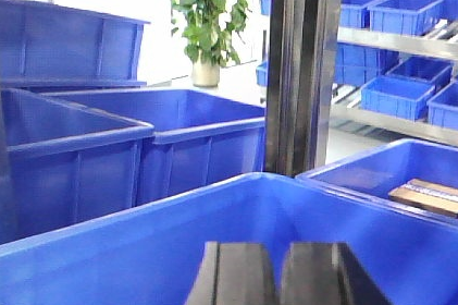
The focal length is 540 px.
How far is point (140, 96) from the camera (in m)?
1.220
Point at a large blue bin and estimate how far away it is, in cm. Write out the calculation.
Location: (50, 44)
Edge pixels: (56, 85), (68, 8)
Span in pixels = √((68 − 56)² + (85 − 8)²) = 78 px
Real span ≈ 17.2 cm
Distance = focal length × real span / span in pixels = 540 × 17.2 / 78 = 119.1 cm
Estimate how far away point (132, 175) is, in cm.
80.8
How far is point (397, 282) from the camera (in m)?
0.631
